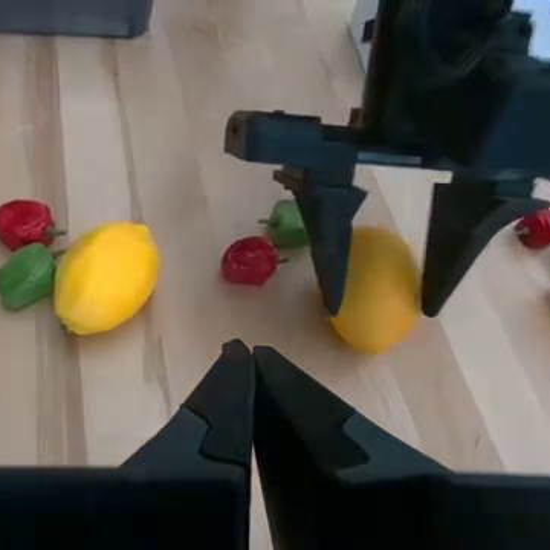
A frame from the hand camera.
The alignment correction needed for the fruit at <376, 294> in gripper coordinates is 8.2 cm to the right and 4.8 cm down.
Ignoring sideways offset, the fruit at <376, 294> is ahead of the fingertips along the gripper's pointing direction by 15.7 cm.
